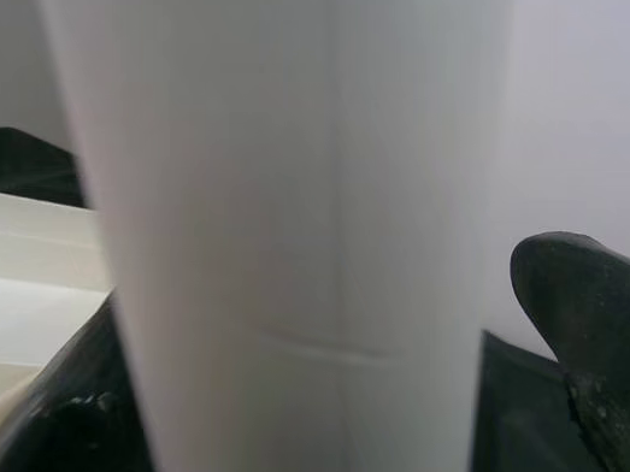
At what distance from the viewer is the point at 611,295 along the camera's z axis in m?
0.071

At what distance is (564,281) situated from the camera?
0.079 metres

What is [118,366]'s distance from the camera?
0.069 meters

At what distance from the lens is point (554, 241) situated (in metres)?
0.095

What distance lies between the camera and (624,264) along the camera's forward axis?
7.9cm

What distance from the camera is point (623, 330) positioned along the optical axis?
0.067m

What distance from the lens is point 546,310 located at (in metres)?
0.087

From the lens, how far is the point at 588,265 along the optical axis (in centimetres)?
7.6
